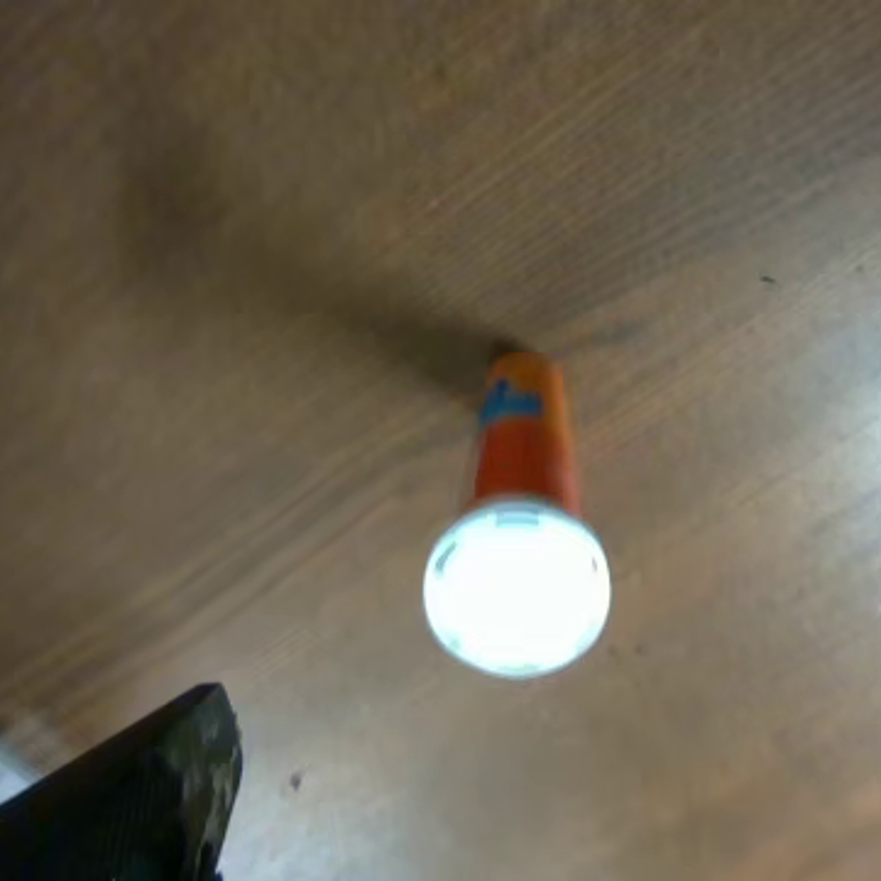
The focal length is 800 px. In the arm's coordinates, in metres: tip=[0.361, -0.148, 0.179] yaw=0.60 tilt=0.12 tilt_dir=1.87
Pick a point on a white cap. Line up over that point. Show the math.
White cap: pixel (517, 588)
Where the gripper would land: (546, 537)
Error right in the picture ≈ -0.005 m
Error up in the picture ≈ -0.010 m
Picture right, in the arm's axes = (cos(yaw), sin(yaw)) = (cos(0.60), sin(0.60)) = (0.825, 0.565)
Picture up, in the arm's axes = (-sin(yaw), cos(yaw)) = (-0.565, 0.825)
Move = error right × picture right + error up × picture up = -0.005 × (0.825, 0.565) + (-0.010) × (-0.565, 0.825) = (0.002, -0.011) m
Goal = tip + move = (0.361, -0.148) + (0.002, -0.011) = (0.363, -0.159) m
Length of the move = √(0.002² + (-0.011)²) = 0.011 m
Lined up already (within 0.02 m)? 0.011 < 0.02, so yes
